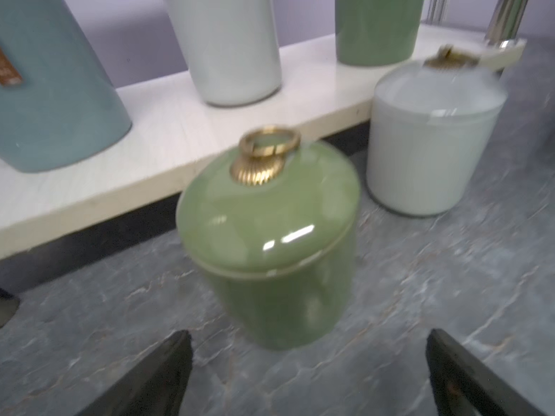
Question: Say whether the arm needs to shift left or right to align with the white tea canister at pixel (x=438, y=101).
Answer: In this image, the white tea canister at pixel (x=438, y=101) sits on the gripper's right.

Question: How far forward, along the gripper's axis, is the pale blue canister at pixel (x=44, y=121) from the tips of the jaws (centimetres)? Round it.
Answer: Moving straight along its axis, the tool tip reaches the level of the pale blue canister at pixel (x=44, y=121) after 8cm.

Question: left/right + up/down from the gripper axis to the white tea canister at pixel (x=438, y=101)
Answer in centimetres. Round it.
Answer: The in-plane displacement from the gripper axis to the white tea canister at pixel (x=438, y=101) amounts to 7cm to the right and 8cm up.

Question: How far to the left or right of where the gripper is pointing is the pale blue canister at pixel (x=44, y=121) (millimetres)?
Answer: Measured left/right from the fingertips, the pale blue canister at pixel (x=44, y=121) sits 148mm to the left.

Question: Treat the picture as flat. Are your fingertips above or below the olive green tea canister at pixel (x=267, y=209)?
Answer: In the picture, the fingertips are below the olive green tea canister at pixel (x=267, y=209).

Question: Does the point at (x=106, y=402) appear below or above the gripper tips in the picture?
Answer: The point at (x=106, y=402) appears below the gripper tips in the picture.

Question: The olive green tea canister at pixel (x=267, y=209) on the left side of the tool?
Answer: Yes

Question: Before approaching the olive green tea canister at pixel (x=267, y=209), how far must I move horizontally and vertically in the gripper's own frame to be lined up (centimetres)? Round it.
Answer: The alignment correction needed for the olive green tea canister at pixel (x=267, y=209) in the gripper frame is 1cm to the left and 5cm up.

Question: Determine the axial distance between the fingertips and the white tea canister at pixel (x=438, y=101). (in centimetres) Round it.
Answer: The approach-axis offset between the TCP and the white tea canister at pixel (x=438, y=101) is 8cm.

